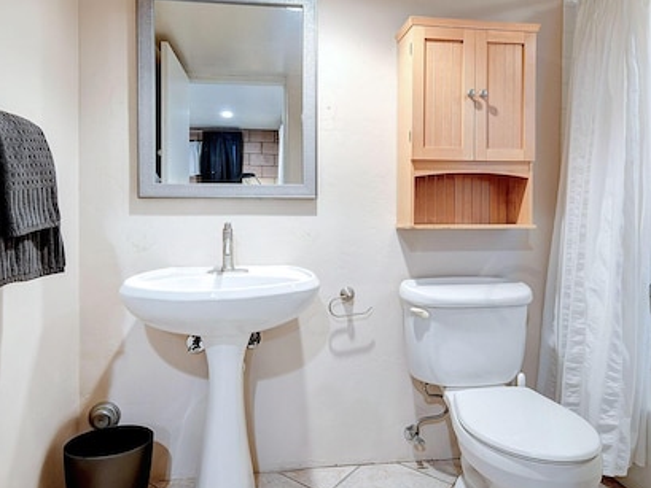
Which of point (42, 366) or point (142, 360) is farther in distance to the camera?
point (142, 360)

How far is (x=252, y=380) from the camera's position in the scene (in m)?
1.79

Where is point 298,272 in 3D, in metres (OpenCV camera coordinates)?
(-0.10, 0.10, 1.62)

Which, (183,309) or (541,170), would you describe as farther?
(541,170)

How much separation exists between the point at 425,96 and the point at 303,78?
0.47 metres

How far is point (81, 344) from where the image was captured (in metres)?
1.70

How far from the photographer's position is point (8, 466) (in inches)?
48.4

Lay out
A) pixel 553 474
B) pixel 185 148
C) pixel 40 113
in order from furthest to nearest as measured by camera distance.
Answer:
pixel 185 148 > pixel 40 113 > pixel 553 474

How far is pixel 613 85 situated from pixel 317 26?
1.09 m

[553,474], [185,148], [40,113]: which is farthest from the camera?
[185,148]

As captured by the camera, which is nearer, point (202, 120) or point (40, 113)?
point (40, 113)

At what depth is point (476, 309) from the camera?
162cm

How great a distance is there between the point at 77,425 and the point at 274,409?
72 cm

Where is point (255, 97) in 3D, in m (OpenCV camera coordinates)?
(-0.27, -0.56, 1.73)

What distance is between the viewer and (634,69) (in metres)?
1.50

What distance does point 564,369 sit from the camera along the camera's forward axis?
1668 mm

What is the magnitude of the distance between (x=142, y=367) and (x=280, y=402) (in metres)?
0.55

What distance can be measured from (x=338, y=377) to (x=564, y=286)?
3.15ft

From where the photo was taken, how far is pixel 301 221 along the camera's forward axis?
178cm

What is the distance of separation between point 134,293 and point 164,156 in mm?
644

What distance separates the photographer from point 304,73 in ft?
5.70

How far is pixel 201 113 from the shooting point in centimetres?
171

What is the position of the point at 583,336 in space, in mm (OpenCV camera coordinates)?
(946, 339, 1619)
